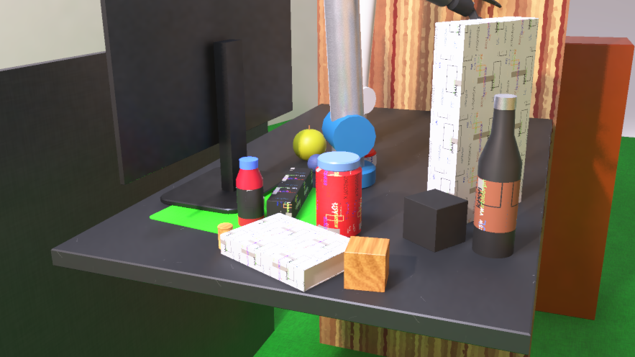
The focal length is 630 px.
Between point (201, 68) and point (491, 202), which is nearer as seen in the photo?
point (491, 202)

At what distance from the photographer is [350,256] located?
80.8cm

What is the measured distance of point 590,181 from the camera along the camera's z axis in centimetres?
225.3

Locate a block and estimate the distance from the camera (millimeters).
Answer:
[367,264], 807 millimeters

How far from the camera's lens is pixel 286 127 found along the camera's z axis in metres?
1.686

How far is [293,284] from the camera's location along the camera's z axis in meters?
0.828

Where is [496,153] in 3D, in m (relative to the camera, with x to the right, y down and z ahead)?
(0.247, -0.034, 0.869)

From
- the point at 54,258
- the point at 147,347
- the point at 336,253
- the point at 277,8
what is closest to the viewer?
the point at 336,253

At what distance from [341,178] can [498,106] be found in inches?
9.64

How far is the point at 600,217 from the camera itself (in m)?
2.276

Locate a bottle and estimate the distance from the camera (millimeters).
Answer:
(249, 191), 1002 millimeters

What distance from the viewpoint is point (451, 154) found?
979 millimetres

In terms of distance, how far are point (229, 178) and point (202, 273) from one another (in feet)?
1.032

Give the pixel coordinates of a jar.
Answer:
(339, 193)

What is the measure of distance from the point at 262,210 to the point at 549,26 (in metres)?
1.080

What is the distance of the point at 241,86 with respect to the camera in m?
1.140

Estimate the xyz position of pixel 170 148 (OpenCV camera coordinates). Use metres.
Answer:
(-0.237, -0.048, 1.010)

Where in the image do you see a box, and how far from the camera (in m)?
[435,219], 0.914 m

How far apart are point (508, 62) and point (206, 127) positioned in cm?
51.6

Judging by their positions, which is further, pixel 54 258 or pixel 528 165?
pixel 528 165

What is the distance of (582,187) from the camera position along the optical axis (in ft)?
7.440
